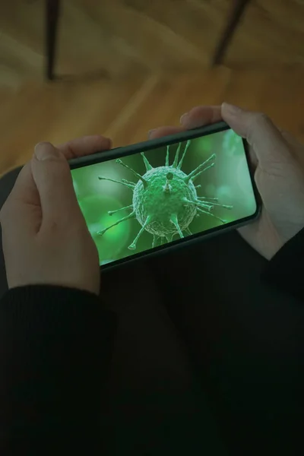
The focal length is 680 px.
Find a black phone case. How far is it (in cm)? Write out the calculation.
Location: (159, 144)
Opposite edges: (70, 159), (257, 216)
Span in the image = sqrt((257 - 70)^2 + (216 - 159)^2) = 195 px
Real span ≈ 14.8 cm
Depth = focal length * real span / span in the image = 680 * 14.8 / 195 = 51.6 cm
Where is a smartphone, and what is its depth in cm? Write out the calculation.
Location: (165, 192)
Opposite edges: (83, 213), (250, 171)
Span in the image = sqrt((250 - 83)^2 + (213 - 171)^2) = 172 px
Real span ≈ 13.2 cm
Depth = focal length * real span / span in the image = 680 * 13.2 / 172 = 52.2 cm
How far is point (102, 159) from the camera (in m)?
0.50
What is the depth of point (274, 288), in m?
0.52
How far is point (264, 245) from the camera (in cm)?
55.5
